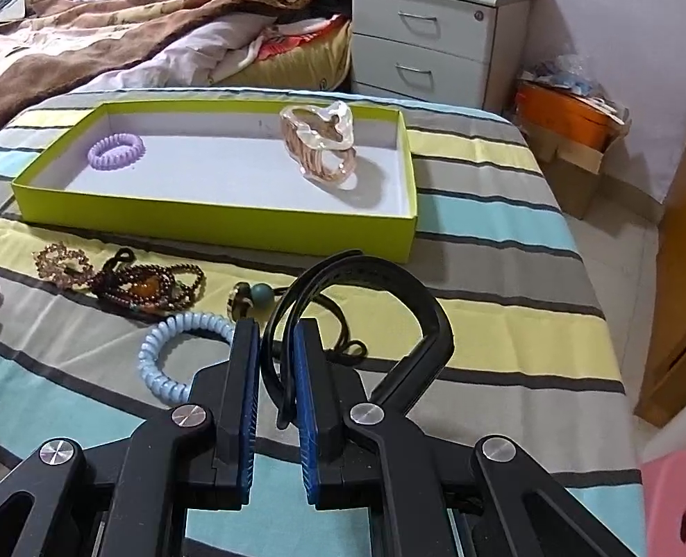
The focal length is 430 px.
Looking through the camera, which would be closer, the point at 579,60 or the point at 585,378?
the point at 585,378

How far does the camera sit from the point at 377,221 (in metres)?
0.228

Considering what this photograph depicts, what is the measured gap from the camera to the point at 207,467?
69 mm

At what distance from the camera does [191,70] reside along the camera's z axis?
70.2cm

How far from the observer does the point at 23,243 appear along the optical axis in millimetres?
235

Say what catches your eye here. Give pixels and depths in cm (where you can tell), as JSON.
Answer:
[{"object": "bed", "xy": [81, 51]}, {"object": "black headband", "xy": [432, 330], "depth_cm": 13.4}, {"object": "grey nightstand", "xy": [438, 39], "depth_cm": 88.5}, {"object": "brown blanket", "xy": [135, 30], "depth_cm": 86.5}, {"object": "green box", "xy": [205, 219], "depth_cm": 23.5}]

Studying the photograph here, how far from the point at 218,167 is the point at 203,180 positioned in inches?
0.77

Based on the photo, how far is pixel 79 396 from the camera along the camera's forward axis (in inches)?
6.63

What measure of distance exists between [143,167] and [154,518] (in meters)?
0.311

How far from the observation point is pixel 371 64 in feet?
3.366

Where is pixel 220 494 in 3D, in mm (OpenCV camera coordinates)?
(-20, 39, 66)

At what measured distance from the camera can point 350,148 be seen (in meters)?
0.273

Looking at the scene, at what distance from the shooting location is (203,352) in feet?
0.646

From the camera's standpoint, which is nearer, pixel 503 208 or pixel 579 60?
pixel 503 208

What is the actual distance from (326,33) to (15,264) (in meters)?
1.027

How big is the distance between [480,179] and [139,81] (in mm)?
609

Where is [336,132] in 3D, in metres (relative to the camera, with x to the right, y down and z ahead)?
(-0.003, -0.109, 0.309)

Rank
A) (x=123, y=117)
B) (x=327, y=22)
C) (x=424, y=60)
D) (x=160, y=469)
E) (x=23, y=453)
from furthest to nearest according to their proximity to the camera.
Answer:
1. (x=327, y=22)
2. (x=424, y=60)
3. (x=123, y=117)
4. (x=23, y=453)
5. (x=160, y=469)
